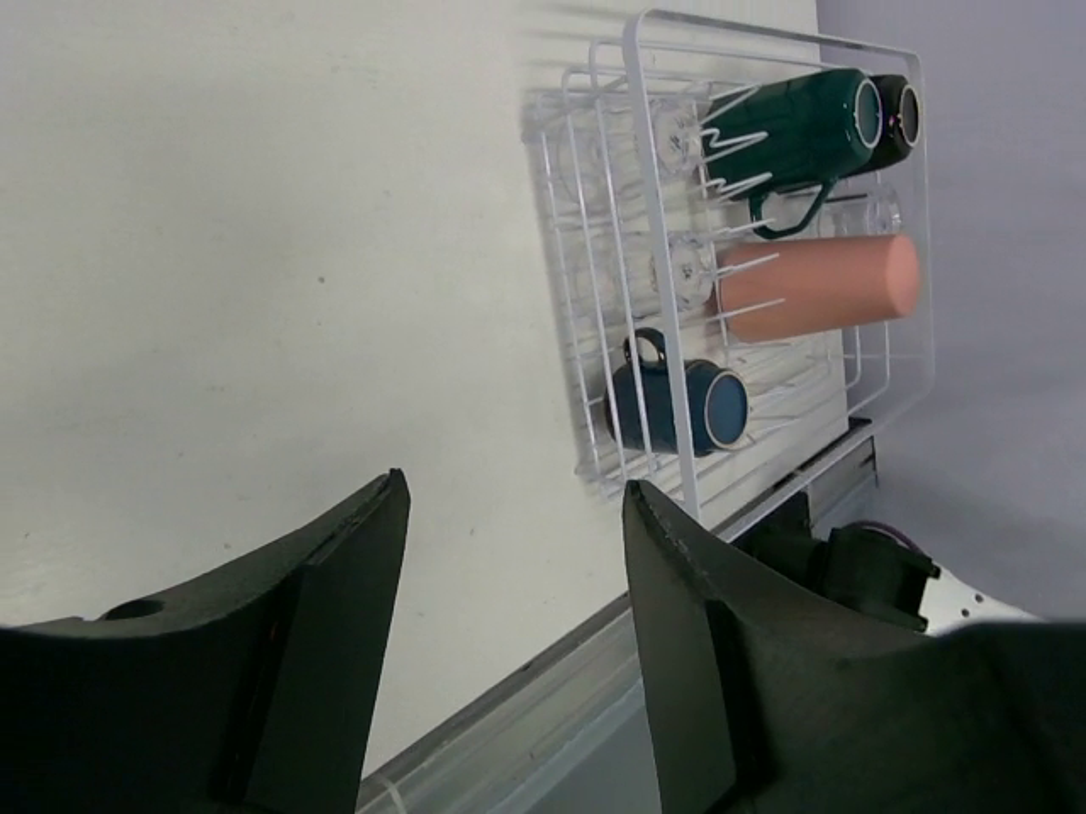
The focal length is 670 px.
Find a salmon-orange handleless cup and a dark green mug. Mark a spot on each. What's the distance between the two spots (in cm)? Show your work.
Salmon-orange handleless cup: at (827, 284), depth ≈ 48.9 cm
Dark green mug: at (820, 119), depth ≈ 46.3 cm
Difference in the image plane ≈ 11.2 cm
Depth difference = 48.9 - 46.3 = 2.6 cm
Straight-line distance = sqrt(difference in the image plane^2 + depth difference^2) = sqrt(11.2^2 + 2.6^2) = 11.5 cm
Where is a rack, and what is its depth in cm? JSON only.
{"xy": [827, 377], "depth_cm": 74.4}
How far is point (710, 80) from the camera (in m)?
0.554
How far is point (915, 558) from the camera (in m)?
0.541
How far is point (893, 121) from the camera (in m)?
0.501
